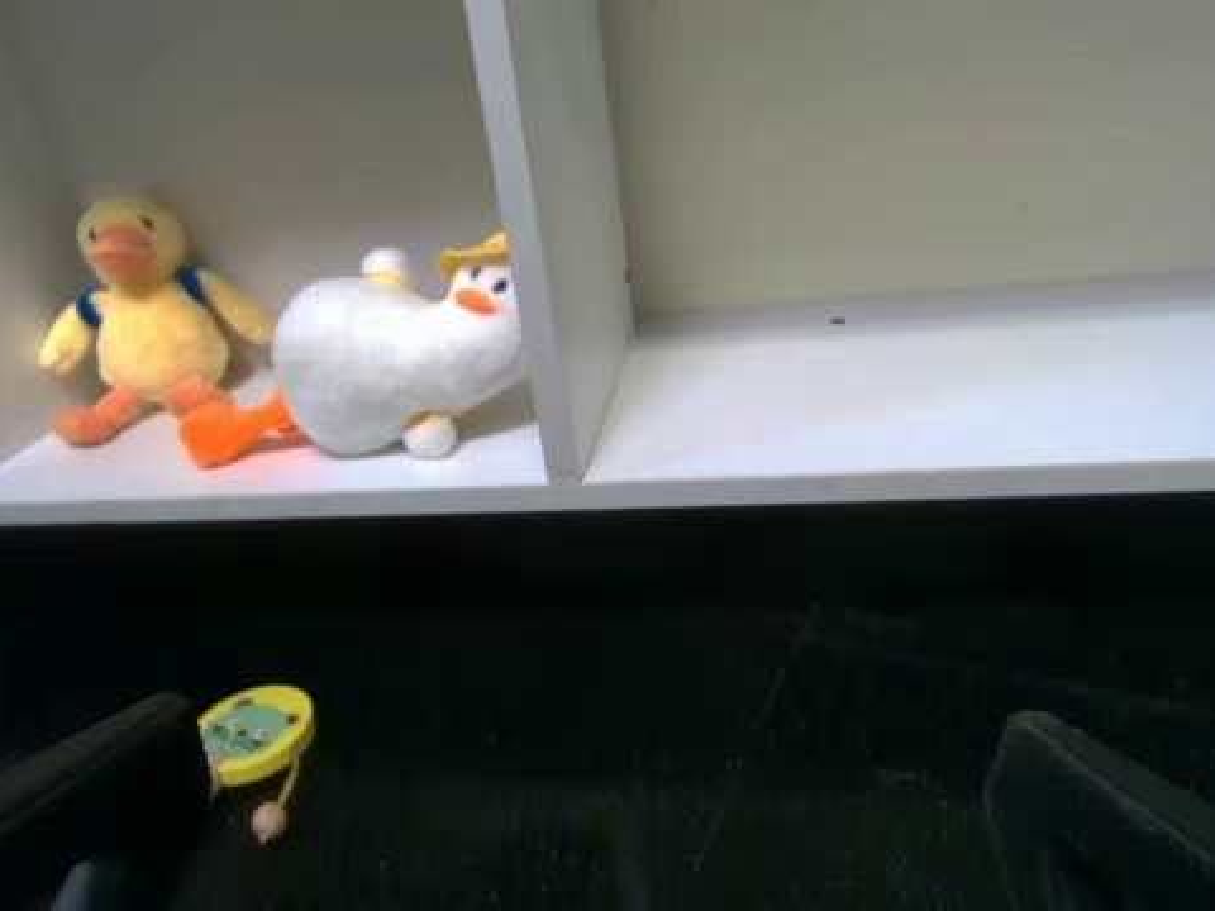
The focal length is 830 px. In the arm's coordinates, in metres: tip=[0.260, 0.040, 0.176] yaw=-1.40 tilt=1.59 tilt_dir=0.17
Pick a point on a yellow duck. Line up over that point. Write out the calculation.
Yellow duck: at (160, 345)
Spot straight below the gripper: below the image
Offset right in the image ≈ -0.237 m
Offset up in the image ≈ 0.323 m
Image right, in the arm's axes = (cos(yaw), sin(yaw)) = (cos(-1.40), sin(-1.40)) = (0.170, -0.985)
Image up, in the arm's axes = (-sin(yaw), cos(yaw)) = (0.985, 0.170)
Move = offset right × image right + offset up × image up = -0.237 × (0.170, -0.985) + 0.323 × (0.985, 0.170) = (0.278, 0.288) m
Target = tip + move = (0.260, 0.040) + (0.278, 0.288) = (0.538, 0.328) m
Distance to move = √(0.278² + 0.288²) = 0.400 m
Lined up before the move (within 0.02 m)? 0.400 ≥ 0.02, so no
